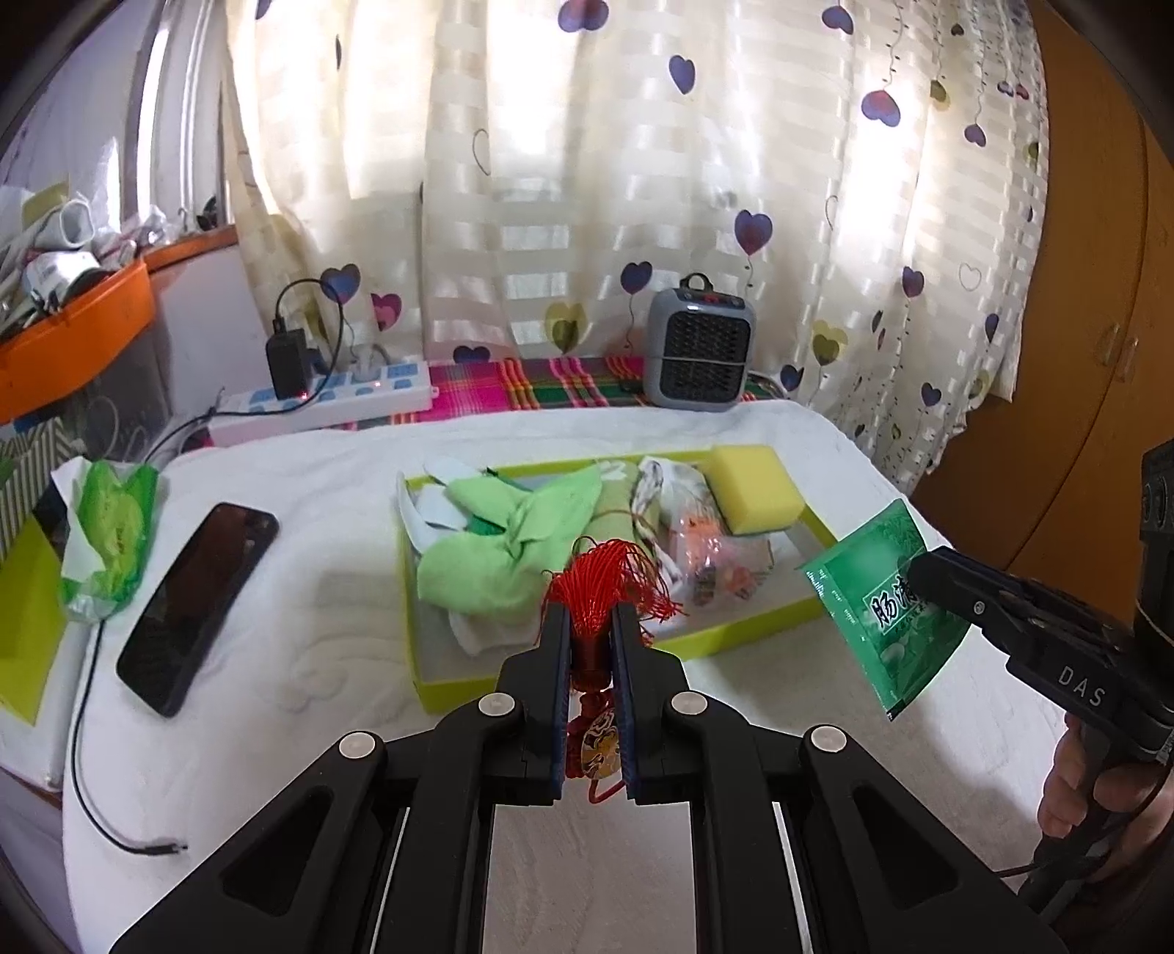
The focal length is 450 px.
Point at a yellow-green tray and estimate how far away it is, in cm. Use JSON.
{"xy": [454, 684], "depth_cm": 18.3}
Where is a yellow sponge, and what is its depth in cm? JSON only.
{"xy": [756, 494], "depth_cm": 26.6}
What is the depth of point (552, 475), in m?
0.32
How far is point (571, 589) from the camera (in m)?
0.12
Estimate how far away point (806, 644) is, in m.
0.26
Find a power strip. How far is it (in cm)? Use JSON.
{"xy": [397, 389], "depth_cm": 42.6}
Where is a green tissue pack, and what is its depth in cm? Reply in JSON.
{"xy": [902, 637], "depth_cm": 14.9}
